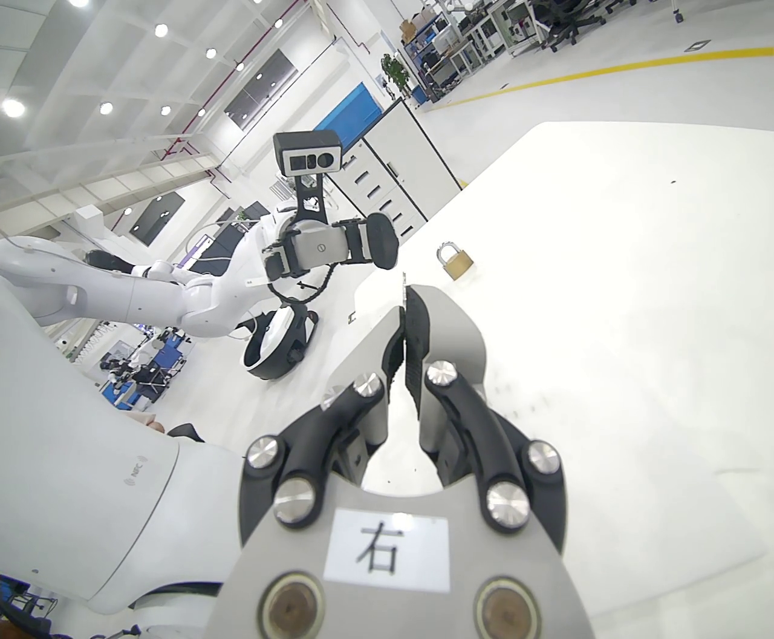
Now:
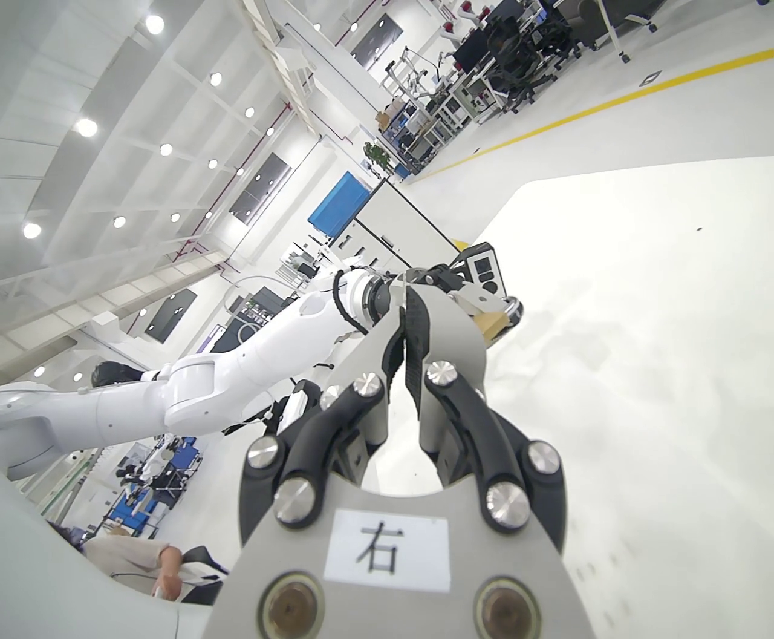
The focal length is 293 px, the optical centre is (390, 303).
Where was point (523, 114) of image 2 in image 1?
[562, 55]
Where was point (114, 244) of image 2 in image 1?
[100, 133]
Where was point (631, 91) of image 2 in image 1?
[676, 55]
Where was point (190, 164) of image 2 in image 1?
[186, 50]
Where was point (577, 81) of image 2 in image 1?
[625, 31]
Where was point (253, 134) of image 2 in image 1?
[258, 24]
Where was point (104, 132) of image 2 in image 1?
[96, 4]
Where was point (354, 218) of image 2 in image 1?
[362, 137]
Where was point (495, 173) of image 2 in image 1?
[518, 115]
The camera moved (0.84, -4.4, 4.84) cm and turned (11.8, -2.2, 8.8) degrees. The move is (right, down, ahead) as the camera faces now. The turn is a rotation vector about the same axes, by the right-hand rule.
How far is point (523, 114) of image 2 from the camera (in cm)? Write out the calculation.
In image 1: (562, 55)
Lens distortion: too large to triangulate
Estimated depth ≈ 334.2 cm
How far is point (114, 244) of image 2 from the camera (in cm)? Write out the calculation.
In image 1: (100, 133)
Lens distortion: too large to triangulate
Estimated depth ≈ 415.7 cm
